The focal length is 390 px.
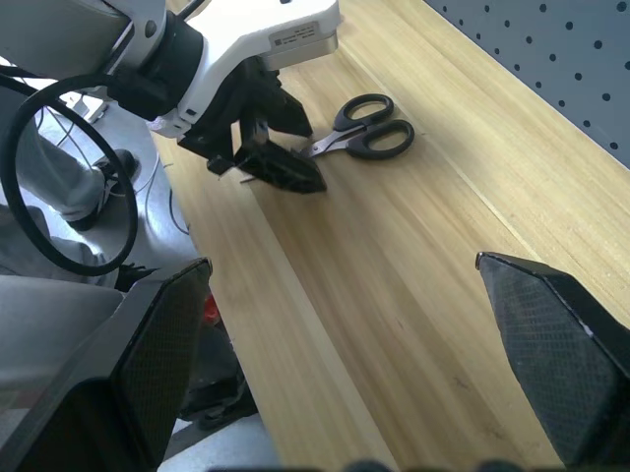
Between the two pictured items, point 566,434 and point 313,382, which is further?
point 313,382

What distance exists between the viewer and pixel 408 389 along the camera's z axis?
0.21 meters

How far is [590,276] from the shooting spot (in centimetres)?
22.9

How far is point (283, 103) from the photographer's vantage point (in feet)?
0.81

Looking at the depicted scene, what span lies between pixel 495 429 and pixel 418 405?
4.0 centimetres

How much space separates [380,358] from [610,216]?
17.4 cm

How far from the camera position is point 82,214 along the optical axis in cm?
112.1

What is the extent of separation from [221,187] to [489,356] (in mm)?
214

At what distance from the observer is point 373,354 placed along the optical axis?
0.23 m

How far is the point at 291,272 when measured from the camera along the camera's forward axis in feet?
0.84

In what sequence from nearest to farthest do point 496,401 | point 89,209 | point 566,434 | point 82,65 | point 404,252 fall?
point 566,434 < point 82,65 < point 496,401 < point 404,252 < point 89,209

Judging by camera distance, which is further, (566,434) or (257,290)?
(257,290)

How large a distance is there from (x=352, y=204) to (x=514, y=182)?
0.366 ft

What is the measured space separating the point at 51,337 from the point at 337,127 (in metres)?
0.28

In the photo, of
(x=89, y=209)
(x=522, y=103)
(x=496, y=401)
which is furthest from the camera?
(x=89, y=209)

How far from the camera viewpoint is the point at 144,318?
70mm

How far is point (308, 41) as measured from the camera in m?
0.20

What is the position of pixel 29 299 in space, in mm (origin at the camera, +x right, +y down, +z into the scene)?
(-216, 49, 295)

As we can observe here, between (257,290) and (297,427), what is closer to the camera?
(297,427)

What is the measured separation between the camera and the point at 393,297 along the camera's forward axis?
0.24m

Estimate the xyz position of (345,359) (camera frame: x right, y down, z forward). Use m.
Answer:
(0.020, 0.072, 0.226)

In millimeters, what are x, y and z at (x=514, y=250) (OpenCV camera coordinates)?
(128, 9, 242)

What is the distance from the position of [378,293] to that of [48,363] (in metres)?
0.25
